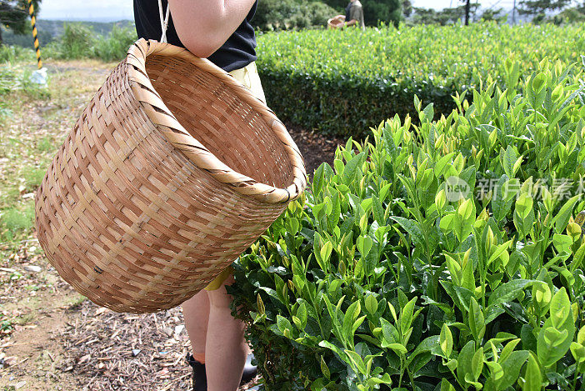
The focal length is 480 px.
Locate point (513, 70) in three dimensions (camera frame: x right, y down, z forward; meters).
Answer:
(0.93, -0.52, 2.01)

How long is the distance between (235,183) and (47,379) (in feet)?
6.87

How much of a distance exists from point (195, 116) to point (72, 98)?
7124 mm

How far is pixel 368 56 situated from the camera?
5.27 meters

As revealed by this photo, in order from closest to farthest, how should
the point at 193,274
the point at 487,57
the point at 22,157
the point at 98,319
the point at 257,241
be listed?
1. the point at 193,274
2. the point at 257,241
3. the point at 98,319
4. the point at 487,57
5. the point at 22,157

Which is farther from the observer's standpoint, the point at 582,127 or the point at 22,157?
the point at 22,157

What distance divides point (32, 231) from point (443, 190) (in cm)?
379

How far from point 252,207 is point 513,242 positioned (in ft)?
2.10

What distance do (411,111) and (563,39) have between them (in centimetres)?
170

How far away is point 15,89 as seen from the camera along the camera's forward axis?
735 cm

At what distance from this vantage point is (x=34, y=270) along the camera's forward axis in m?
3.50

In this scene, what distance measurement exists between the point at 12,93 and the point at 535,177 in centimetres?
782

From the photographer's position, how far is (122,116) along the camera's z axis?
1.12 m

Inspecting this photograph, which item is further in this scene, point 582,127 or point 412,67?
point 412,67

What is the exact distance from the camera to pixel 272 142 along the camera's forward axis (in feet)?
5.12

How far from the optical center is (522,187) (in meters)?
1.13

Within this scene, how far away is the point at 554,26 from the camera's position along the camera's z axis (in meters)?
6.00

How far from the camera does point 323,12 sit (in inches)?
702

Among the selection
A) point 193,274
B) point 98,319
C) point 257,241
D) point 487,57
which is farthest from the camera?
point 487,57

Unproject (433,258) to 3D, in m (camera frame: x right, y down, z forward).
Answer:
(0.35, 0.16, 1.18)

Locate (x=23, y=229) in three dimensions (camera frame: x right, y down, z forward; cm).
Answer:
(-221, 28, 399)

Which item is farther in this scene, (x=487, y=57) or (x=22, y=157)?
(x=22, y=157)

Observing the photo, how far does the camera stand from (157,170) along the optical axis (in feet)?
3.52
